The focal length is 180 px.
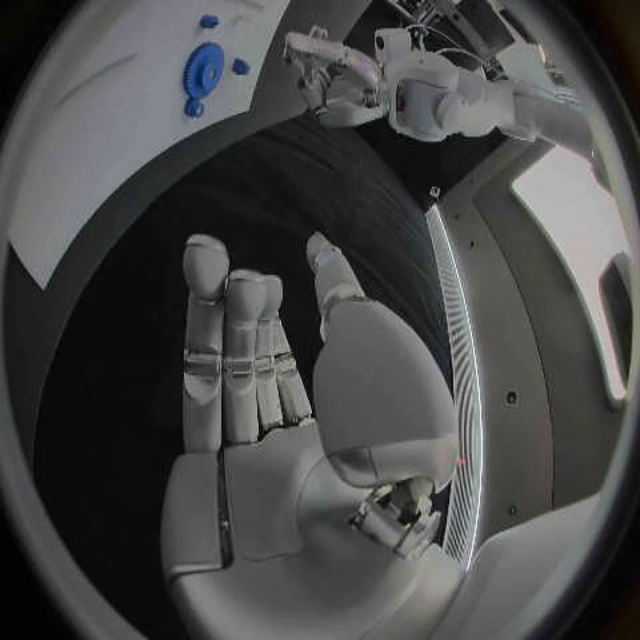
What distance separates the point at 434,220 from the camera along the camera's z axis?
84.63 inches

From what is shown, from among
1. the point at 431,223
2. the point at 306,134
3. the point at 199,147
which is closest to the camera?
the point at 199,147

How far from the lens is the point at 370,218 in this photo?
1.311 meters

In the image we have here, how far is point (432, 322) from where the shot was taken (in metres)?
1.446

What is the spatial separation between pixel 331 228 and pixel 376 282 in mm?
402

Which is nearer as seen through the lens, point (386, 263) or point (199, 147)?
point (199, 147)

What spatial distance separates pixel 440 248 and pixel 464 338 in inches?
42.41

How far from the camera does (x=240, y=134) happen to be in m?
0.296

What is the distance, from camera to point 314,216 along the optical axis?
3.207 ft

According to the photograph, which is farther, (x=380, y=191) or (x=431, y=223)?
(x=431, y=223)

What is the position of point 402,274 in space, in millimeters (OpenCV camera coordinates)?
(706, -301, 1348)

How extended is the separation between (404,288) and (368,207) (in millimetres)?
613

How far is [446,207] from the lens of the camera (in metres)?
1.954

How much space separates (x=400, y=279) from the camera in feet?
4.305

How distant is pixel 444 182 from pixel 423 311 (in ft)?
6.071

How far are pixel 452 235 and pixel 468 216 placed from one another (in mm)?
287

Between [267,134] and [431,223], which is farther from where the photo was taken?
[431,223]

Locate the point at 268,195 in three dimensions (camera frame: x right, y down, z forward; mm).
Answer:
(-243, -524, 840)

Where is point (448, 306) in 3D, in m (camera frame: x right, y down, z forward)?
(1.423, -0.121, 1.607)

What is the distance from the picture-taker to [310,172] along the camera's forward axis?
1075 millimetres

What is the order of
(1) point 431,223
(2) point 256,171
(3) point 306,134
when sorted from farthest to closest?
(1) point 431,223, (3) point 306,134, (2) point 256,171

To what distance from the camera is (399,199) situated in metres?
1.829

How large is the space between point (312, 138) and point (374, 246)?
928 millimetres
